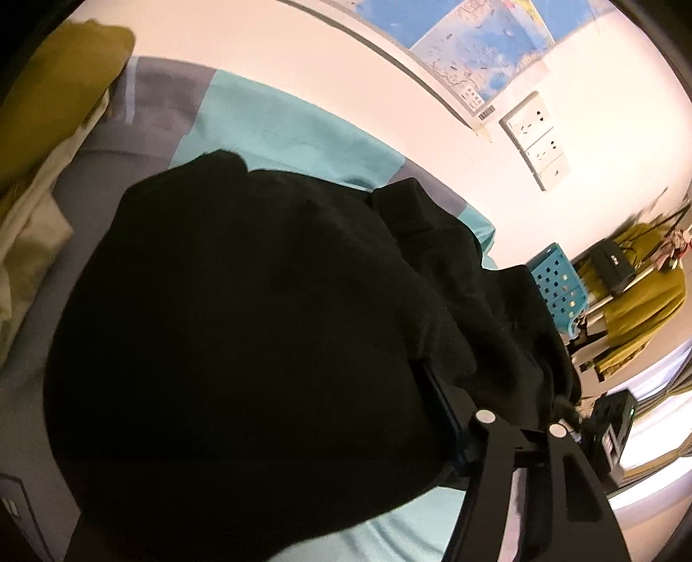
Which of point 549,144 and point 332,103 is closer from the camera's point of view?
point 332,103

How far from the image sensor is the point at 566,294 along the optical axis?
0.632 metres

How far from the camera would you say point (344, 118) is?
0.260m

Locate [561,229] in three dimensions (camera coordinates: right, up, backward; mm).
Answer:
(663, 205, -606)

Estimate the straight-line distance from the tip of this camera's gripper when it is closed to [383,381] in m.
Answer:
0.043

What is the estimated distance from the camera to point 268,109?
21.3 centimetres

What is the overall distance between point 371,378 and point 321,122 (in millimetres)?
271

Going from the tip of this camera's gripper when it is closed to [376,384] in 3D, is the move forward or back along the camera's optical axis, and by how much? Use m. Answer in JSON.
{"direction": "back", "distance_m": 0.042}

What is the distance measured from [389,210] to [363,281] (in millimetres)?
141

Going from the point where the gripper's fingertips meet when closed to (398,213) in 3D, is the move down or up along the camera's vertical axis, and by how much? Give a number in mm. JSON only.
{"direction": "up", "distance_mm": 108}

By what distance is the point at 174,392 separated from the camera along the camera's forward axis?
2.44 inches

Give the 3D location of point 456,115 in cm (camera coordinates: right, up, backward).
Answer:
(14.8, 24.1, -27.4)

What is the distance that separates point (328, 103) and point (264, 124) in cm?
7.4

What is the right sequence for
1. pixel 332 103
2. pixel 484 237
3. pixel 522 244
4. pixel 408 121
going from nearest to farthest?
pixel 332 103
pixel 408 121
pixel 484 237
pixel 522 244

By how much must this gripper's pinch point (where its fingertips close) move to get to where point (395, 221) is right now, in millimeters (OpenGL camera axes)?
(43, 99, -91)

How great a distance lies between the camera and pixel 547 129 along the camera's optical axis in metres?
0.287

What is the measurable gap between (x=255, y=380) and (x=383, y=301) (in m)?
0.060

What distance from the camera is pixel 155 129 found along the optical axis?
0.145 metres

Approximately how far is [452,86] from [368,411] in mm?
352

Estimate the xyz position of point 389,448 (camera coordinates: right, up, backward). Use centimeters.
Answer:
(1.4, -5.0, -7.7)

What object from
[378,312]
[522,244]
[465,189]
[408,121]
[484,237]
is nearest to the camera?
[378,312]

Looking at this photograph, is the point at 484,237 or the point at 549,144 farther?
the point at 484,237

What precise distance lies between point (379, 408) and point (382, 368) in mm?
15

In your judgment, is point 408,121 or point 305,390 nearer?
point 305,390

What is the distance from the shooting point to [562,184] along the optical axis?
425 mm

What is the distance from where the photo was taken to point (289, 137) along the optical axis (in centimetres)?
24.3

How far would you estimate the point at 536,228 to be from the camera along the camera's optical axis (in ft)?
1.881
